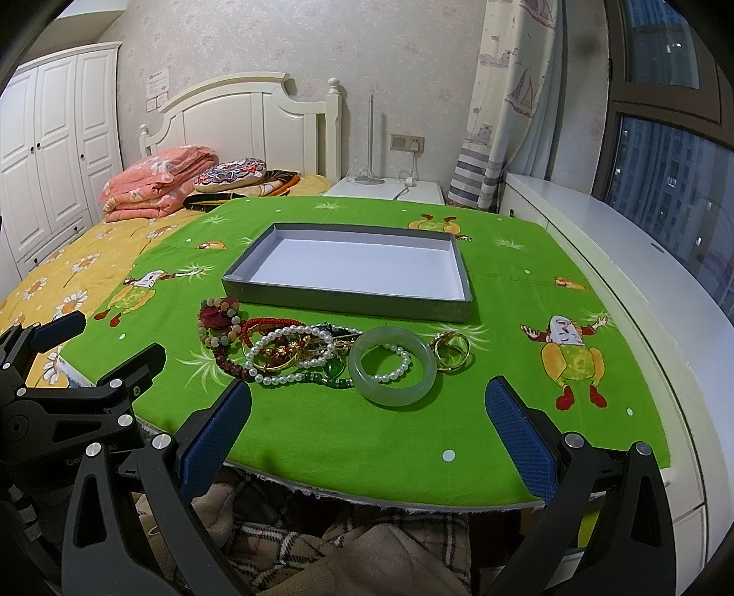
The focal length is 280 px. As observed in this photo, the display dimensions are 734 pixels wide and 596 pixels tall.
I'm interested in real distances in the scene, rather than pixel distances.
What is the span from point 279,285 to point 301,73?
4.869 feet

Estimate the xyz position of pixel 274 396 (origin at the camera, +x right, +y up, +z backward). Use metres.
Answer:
(-0.082, -0.081, -0.226)

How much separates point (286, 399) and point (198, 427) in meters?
0.160

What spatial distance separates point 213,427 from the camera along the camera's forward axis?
0.077 m

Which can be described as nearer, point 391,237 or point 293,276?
point 293,276

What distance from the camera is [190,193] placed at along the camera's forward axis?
1.134m

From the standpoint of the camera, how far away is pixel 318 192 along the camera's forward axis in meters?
1.238

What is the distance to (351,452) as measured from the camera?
0.629ft

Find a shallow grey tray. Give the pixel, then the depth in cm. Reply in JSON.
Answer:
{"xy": [353, 303], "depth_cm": 30.3}

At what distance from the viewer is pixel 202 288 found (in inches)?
13.69

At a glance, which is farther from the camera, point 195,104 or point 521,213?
point 195,104

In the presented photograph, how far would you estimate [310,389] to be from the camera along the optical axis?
235 mm

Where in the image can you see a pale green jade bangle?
[392, 367]

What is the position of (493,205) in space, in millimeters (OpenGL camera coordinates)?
(465, 365, -943)

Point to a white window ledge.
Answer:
(642, 275)

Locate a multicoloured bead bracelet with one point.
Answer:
(220, 321)

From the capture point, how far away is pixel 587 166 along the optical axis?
74.9 centimetres

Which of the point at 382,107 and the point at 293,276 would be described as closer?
the point at 293,276

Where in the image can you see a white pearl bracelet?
(289, 351)

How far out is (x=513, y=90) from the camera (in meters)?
0.616

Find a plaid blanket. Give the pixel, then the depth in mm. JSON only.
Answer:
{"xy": [358, 541], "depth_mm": 218}

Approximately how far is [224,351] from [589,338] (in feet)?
1.412

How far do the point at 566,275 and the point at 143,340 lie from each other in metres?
0.639
